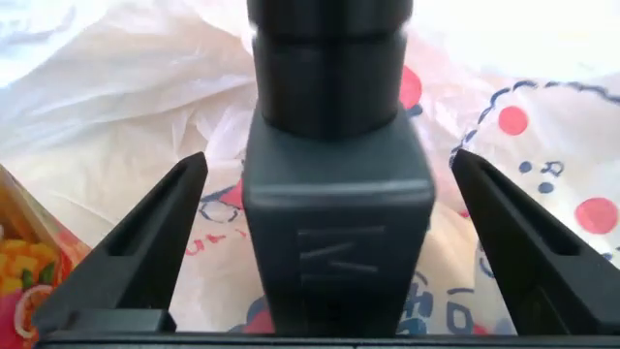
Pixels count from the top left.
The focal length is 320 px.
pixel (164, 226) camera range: 8.5cm
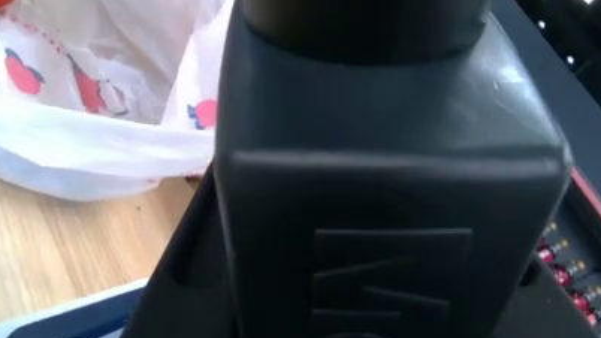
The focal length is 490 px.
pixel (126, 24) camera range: 45.1cm
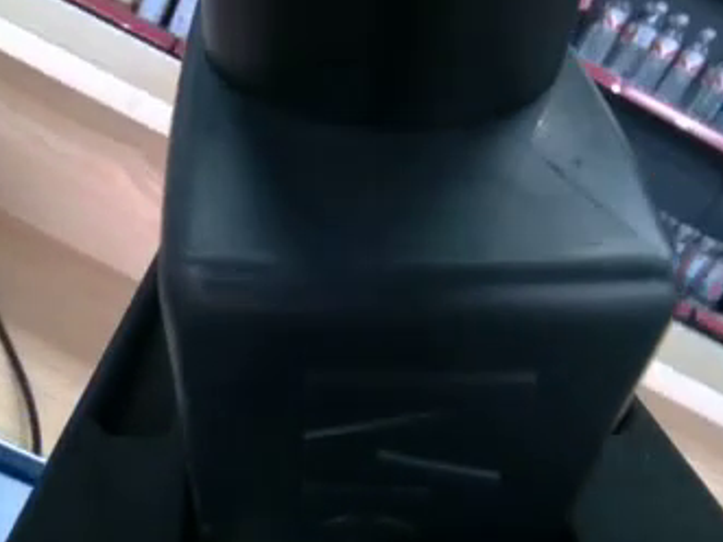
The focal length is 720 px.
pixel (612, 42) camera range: 182.6cm
